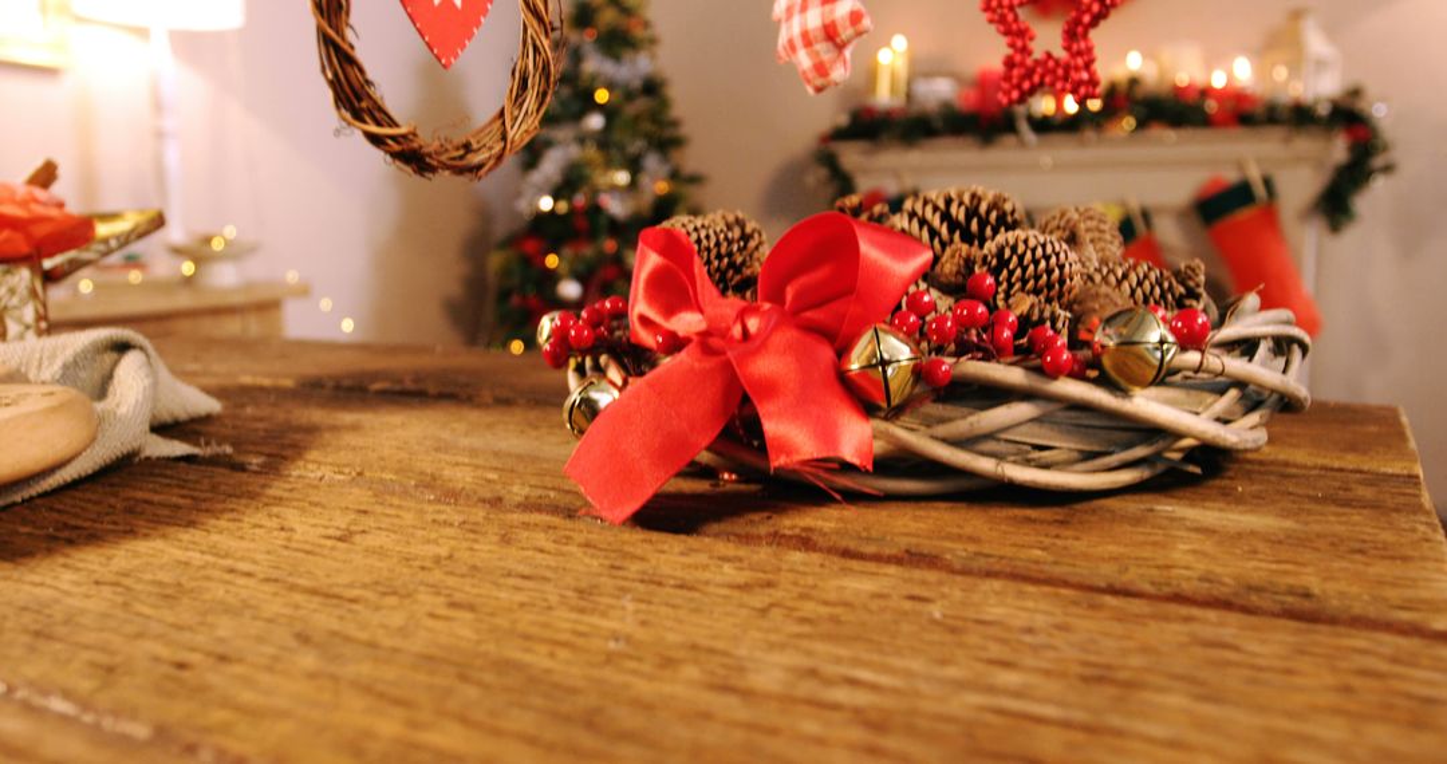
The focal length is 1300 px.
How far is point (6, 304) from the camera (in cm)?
85.0
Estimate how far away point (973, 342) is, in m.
0.583
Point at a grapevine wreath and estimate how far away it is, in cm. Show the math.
Position in the image: (915, 357)
Edge pixels: (544, 357), (1308, 350)
Apparent span = sqrt((1308 - 544)**2 + (357 - 350)**2) = 764 px
Real span ~ 34.2 cm
Depth = focal length * real span / apparent span = 1300 * 34.2 / 764 = 58.2 cm
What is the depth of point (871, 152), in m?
3.022
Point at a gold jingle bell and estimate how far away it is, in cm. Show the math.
Position in the image: (882, 367)
Edge pixels: (879, 410), (884, 325)
Apparent span = sqrt((884 - 879)**2 + (410 - 325)**2) = 85 px
Real span ~ 3.6 cm
Depth = focal length * real span / apparent span = 1300 * 3.6 / 85 = 55.1 cm
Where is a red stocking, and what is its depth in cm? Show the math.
Position in the image: (1256, 247)
Edge pixels: (1211, 180), (1315, 334)
Apparent span = sqrt((1315 - 1211)**2 + (334 - 180)**2) = 186 px
Real span ~ 37.9 cm
Depth = focal length * real span / apparent span = 1300 * 37.9 / 186 = 264.9 cm
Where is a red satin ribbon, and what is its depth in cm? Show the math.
Position in the image: (746, 355)
Edge pixels: (574, 479), (911, 239)
Apparent span = sqrt((911 - 574)**2 + (479 - 239)**2) = 414 px
Real span ~ 18.1 cm
Depth = focal length * real span / apparent span = 1300 * 18.1 / 414 = 56.8 cm
